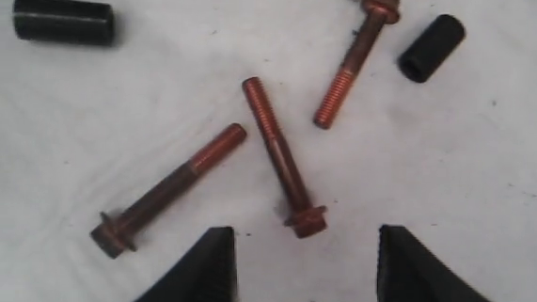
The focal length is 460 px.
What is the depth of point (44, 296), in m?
0.184
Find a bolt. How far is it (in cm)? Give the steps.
Location: (280, 154)
Edges: (247, 101), (315, 234)
Size in pixels = sqrt((315 - 247)^2 + (234 - 101)^2) = 149 px
Real size ≈ 6.7 cm
Distance from the camera = focal length * real size / size in pixels = 460 * 6.7 / 149 = 20.7 cm
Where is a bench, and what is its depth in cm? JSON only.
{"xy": [489, 164], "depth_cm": 24.7}
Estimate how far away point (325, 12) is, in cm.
22.9
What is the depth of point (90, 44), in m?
0.197
